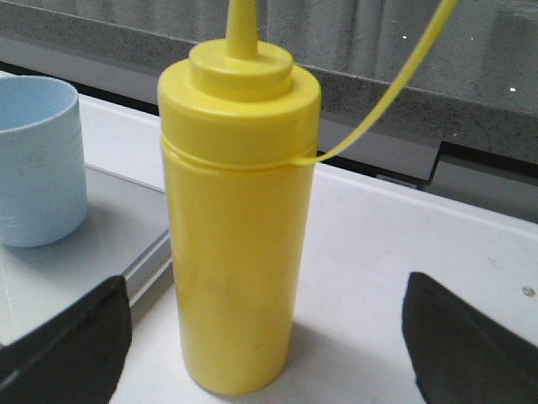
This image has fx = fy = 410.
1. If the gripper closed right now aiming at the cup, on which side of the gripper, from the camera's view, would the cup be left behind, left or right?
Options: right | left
left
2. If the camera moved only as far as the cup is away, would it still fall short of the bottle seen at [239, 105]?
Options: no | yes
no
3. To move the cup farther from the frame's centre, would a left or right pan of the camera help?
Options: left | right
right
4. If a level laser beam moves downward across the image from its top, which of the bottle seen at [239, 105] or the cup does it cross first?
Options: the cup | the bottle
the bottle
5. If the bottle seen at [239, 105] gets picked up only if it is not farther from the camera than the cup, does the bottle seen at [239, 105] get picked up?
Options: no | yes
yes
